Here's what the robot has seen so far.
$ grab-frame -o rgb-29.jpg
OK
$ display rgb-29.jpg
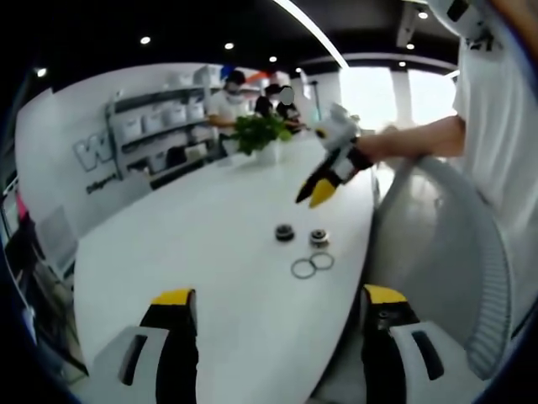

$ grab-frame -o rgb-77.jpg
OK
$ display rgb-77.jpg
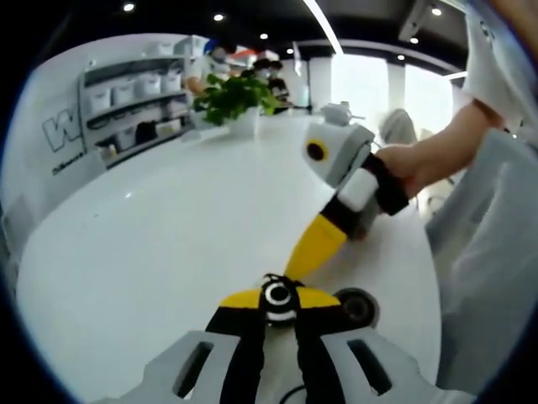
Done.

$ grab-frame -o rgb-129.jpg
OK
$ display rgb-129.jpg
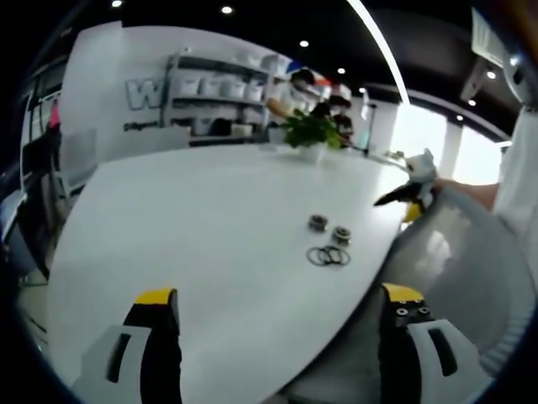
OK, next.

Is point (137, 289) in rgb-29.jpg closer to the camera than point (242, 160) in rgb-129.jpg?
yep
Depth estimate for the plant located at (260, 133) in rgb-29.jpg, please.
about 90.4 centimeters
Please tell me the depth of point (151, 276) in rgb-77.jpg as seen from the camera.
about 14.9 centimeters
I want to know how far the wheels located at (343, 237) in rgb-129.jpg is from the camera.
about 31.9 centimeters
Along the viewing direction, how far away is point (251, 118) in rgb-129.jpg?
about 297.8 centimeters
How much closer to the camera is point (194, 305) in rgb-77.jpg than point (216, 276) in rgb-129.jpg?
9.6 centimeters
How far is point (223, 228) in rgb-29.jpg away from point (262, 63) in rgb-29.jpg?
about 474.6 centimeters
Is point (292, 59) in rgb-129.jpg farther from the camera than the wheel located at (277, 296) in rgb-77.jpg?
yep
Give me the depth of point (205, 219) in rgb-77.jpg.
about 23.4 centimeters
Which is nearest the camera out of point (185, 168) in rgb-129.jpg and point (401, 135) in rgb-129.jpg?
point (185, 168) in rgb-129.jpg
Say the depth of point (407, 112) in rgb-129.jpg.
about 354.0 centimeters
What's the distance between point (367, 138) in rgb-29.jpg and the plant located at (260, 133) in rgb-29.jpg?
about 71.0 centimeters
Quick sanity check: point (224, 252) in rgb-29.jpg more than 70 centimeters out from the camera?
nope
